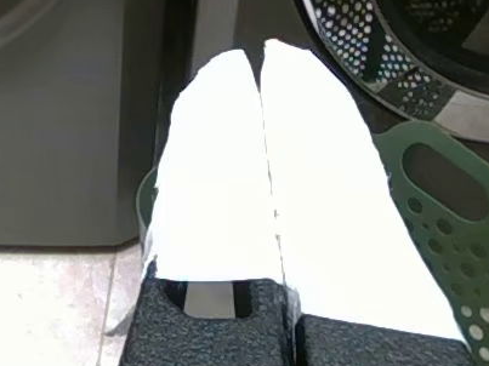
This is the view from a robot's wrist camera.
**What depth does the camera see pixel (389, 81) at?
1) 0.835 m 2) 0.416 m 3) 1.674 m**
1)

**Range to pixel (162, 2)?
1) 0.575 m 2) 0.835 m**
2)

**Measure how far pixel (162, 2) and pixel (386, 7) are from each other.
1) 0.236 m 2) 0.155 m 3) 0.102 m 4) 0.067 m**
1)

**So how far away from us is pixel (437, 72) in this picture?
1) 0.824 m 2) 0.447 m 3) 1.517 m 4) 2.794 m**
1)

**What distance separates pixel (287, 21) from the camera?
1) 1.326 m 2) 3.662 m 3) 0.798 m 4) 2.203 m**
3)

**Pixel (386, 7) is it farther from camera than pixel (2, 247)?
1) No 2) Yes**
1)

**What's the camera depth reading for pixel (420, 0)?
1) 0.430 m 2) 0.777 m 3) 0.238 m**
2)

